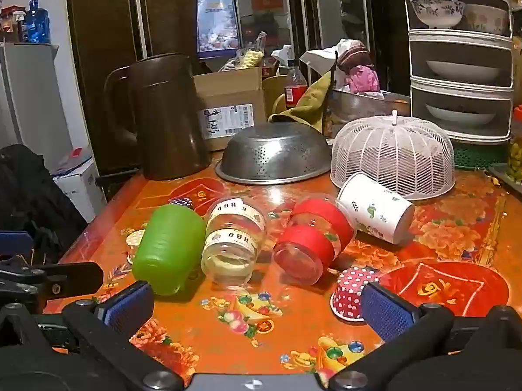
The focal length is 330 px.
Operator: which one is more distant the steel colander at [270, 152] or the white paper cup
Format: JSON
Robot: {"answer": "steel colander"}
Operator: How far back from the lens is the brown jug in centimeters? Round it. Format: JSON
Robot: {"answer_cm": 61}
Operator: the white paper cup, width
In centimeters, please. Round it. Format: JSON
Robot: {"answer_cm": 6}
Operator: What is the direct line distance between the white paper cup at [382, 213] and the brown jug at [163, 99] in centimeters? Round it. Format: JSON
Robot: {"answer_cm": 47}
